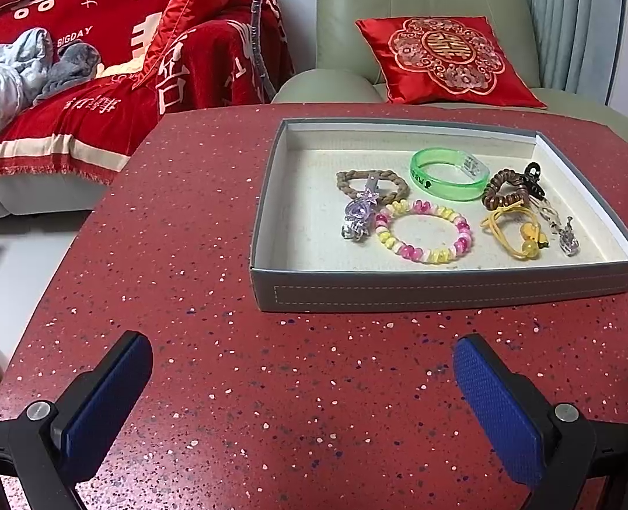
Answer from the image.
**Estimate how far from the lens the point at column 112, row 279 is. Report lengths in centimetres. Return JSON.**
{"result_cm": 24}

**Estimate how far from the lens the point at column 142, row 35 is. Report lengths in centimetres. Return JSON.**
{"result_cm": 108}

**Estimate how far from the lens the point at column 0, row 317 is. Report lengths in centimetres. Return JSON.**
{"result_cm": 84}

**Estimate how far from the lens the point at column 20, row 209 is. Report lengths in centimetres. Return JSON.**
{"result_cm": 95}

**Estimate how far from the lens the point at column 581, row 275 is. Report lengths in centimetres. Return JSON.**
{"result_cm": 19}

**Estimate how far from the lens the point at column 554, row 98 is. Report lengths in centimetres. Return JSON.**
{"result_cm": 78}

